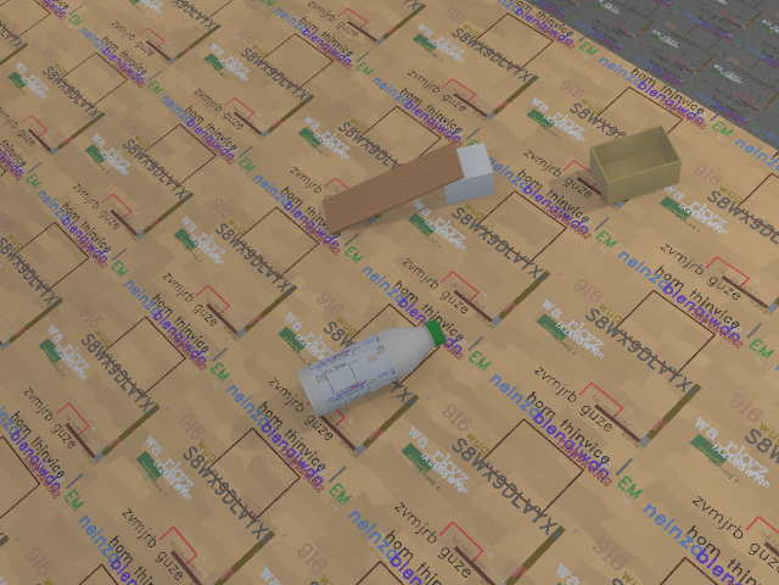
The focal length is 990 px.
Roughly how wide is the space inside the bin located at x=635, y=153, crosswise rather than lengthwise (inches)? 2.1
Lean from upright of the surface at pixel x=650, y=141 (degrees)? 0
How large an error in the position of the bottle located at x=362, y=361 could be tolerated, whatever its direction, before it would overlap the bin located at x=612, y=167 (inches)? 10.3
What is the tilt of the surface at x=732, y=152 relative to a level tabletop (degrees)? 0
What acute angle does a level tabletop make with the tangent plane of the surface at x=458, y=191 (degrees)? 90
